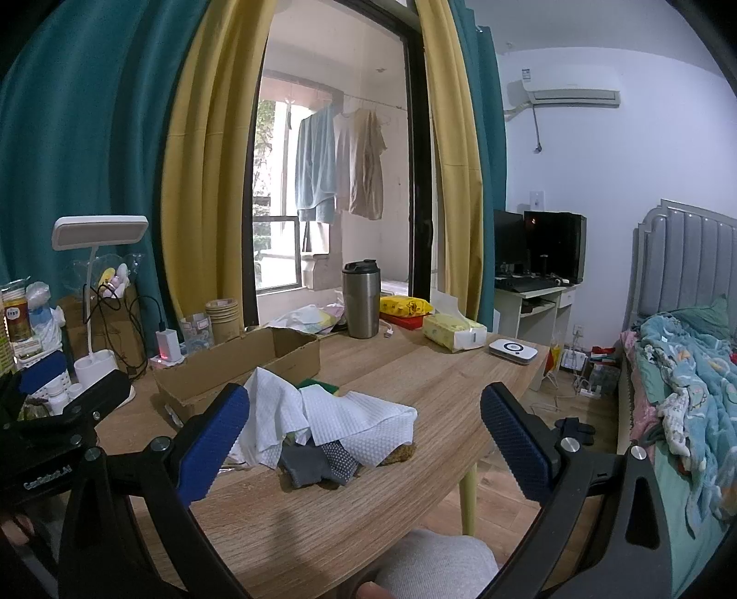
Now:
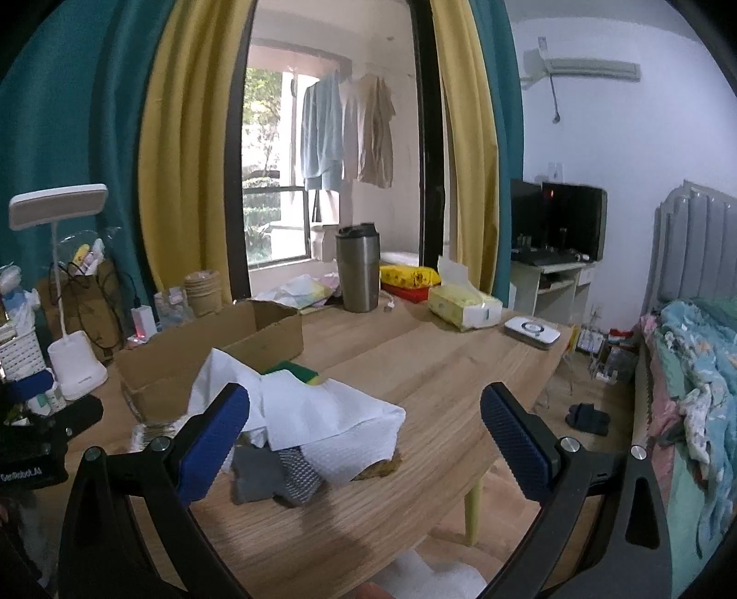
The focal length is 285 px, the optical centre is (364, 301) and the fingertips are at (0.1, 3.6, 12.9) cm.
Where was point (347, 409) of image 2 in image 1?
[372, 411]
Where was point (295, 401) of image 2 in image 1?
[329, 407]
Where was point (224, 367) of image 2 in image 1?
[268, 382]
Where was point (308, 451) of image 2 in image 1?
[346, 443]
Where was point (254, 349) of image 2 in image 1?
[284, 369]
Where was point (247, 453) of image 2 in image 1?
[292, 450]
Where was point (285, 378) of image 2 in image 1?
[318, 390]
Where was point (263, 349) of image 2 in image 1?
[291, 368]
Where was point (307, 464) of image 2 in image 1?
[346, 452]
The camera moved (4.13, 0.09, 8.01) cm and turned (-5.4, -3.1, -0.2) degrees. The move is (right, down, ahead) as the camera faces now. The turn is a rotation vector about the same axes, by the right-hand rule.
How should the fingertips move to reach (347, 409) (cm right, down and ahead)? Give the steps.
Same point in image 1: (372, 411)
Lens distortion: small
Without the rotation = (372, 411) rotated by (5.4, 3.1, 0.2) degrees = (387, 381)
Parallax in x = 387 - 347 = 40 px
Pixels from centre = 387 - 364 = 23 px
Depth = (focal length · move right - pixels from centre · move ahead) / parallax = (285 · 4.13 - 23 · 8.01) / 40 = (1177.05 - 184.23) / 40 = 992.82 / 40 = 24.8 cm
Right of the camera ≈ -1.6 cm
Down from the camera ≈ 10.0 cm
Offset = (right, down, depth) - fingertips = (-1.6, 10.0, 24.8) - (0.1, 3.6, 12.9) = (-1.7, 6.4, 11.9) cm
Between the fingers? no
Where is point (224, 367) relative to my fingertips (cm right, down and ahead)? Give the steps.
Same point in image 1: (268, 382)
Lens distortion: too large to triangulate
Estimated depth ≈ 24.4 cm
Right of the camera ≈ -13.5 cm
Down from the camera ≈ 6.3 cm
Offset = (right, down, depth) - fingertips = (-13.5, 6.3, 24.4) - (0.1, 3.6, 12.9) = (-13.6, 2.7, 11.5) cm
Between the fingers? no
